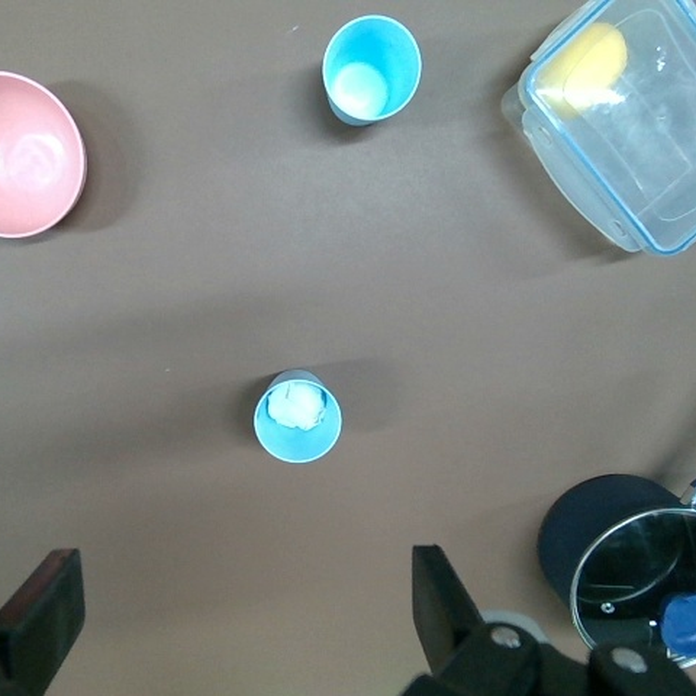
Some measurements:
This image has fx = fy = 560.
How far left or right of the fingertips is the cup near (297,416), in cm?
2.6 cm right
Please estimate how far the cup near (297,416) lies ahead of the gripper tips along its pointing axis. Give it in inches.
Approximately 15.5 in
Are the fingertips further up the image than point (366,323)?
No
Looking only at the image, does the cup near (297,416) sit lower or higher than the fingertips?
Higher
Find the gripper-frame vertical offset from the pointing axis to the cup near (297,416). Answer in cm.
5.3 cm down
